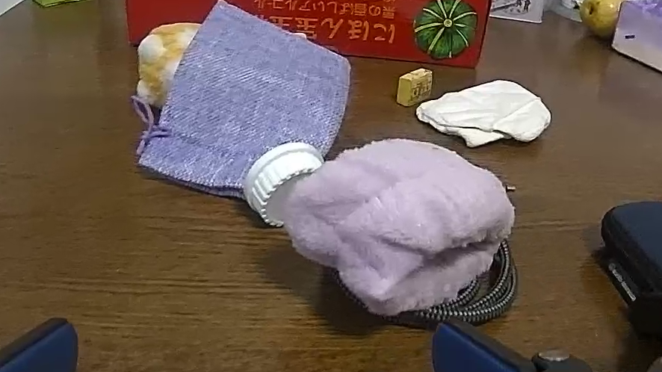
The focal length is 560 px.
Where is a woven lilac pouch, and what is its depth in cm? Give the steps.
Pixel: (252, 87)
Edges: (173, 79), (326, 151)
Span in pixels = √((326 - 173)² + (151 - 79)²) = 169 px
Actual span ≈ 9.2 cm
Distance = focal length × actual span / span in pixels = 560 × 9.2 / 169 = 30.5 cm
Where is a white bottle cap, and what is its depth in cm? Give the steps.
Pixel: (268, 178)
Edges: (256, 211), (301, 142)
Span in pixels = √((301 - 256)² + (211 - 142)²) = 82 px
Actual span ≈ 3.7 cm
Distance = focal length × actual span / span in pixels = 560 × 3.7 / 82 = 25.3 cm
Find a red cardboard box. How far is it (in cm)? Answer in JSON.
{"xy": [409, 6], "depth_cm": 45.0}
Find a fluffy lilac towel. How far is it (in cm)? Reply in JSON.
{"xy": [409, 222], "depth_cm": 17.2}
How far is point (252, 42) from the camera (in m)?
0.326
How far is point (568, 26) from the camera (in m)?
0.670
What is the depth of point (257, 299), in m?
0.228
